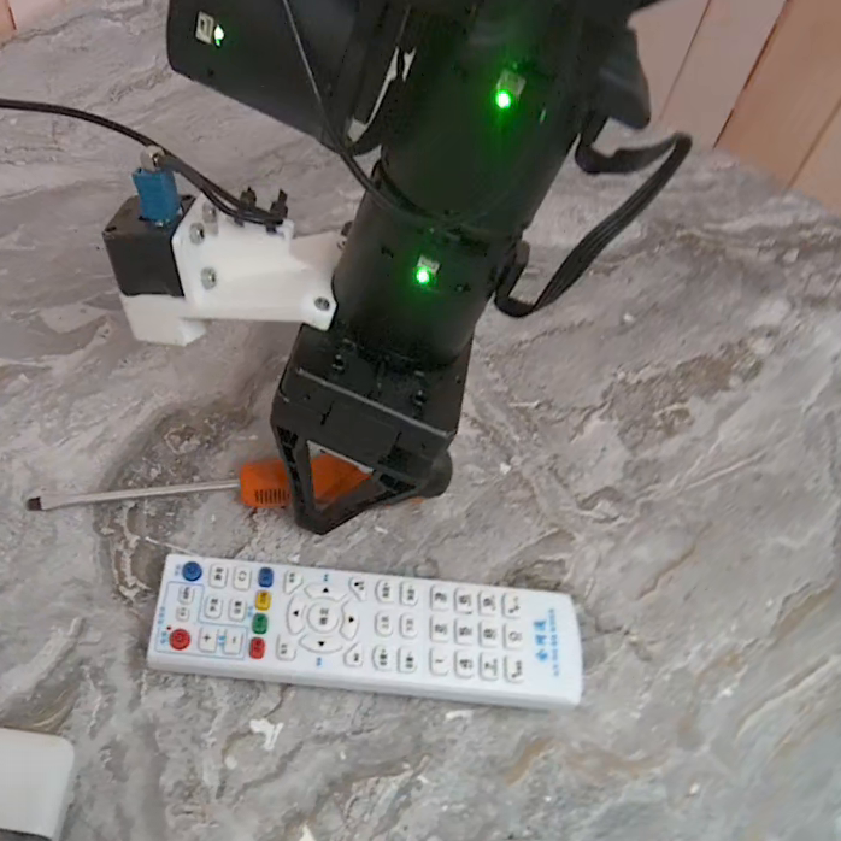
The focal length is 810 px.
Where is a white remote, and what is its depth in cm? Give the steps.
Location: (246, 621)
Endpoints: (156, 610), (580, 654)
Size in the image = sqrt((580 - 156)^2 + (654 - 610)^2) = 426 px
Real size: about 18.2 cm
Depth = focal length * real size / size in the image = 810 * 18.2 / 426 = 34.6 cm
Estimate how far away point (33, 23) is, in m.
0.585
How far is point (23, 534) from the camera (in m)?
0.375
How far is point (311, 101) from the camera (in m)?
0.245
